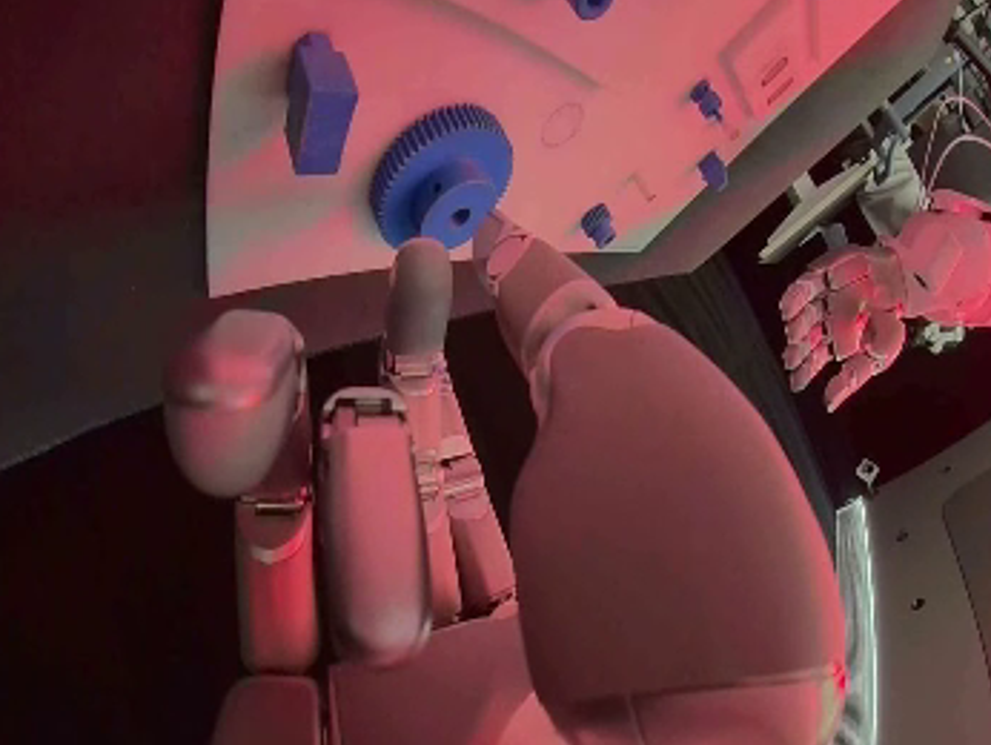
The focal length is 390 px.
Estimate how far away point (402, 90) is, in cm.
11.3
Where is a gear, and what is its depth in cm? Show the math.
Location: (442, 176)
Opposite edges: (384, 237), (497, 123)
Apparent size = √((497 − 384)² + (237 − 123)²) = 161 px
Physical size ≈ 5.8 cm
Distance from the camera = focal length × physical size / apparent size = 390 × 5.8 / 161 = 14.0 cm
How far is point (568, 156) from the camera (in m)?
0.199
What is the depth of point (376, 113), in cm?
11.5
